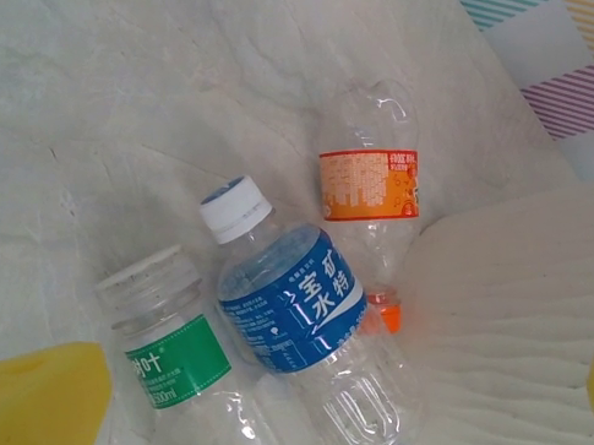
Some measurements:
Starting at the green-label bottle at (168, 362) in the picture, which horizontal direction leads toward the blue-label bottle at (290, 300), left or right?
right
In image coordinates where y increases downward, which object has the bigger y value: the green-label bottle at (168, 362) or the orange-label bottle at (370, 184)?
the green-label bottle
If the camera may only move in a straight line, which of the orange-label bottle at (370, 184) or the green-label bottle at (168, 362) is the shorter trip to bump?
the green-label bottle
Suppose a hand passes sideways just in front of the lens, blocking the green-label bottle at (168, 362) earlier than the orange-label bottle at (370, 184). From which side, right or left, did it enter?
left
